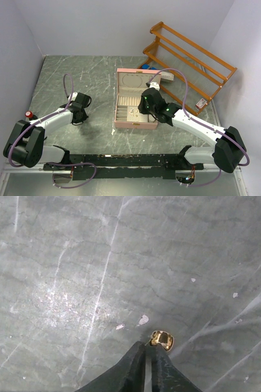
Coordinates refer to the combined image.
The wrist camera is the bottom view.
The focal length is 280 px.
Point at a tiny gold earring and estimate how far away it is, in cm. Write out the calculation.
Position in the image: (162, 340)
Opposite edges: (151, 335), (173, 343)
Apparent size = √((173 − 151)² + (343 − 335)²) = 23 px
Real size ≈ 1.3 cm
Distance from the camera = focal length × real size / apparent size = 280 × 1.3 / 23 = 15.8 cm
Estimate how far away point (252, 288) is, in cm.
14.3
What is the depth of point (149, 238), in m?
0.135
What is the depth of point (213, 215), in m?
0.132
